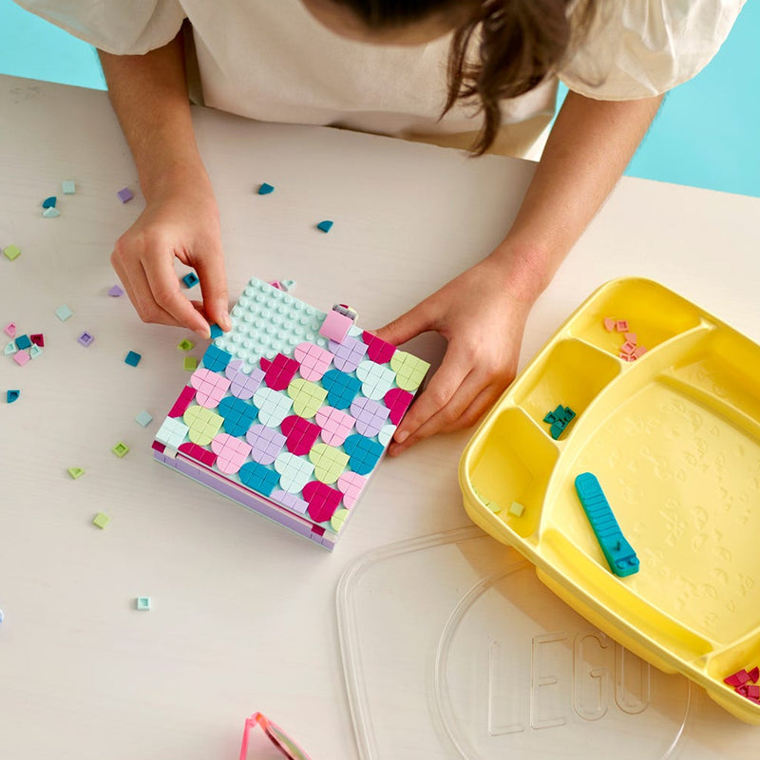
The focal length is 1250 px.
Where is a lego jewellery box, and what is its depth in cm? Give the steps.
Position in the image: (290, 411)
Endpoints: (193, 478), (387, 343)
Size in the image = √((387 - 193)² + (478 - 343)²) = 236 px
Actual size ≈ 15.5 cm
Depth = focal length × actual size / size in the image = 1250 × 15.5 / 236 = 82.1 cm
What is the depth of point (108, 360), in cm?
86.2
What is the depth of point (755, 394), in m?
0.857
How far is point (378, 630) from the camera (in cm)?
80.1
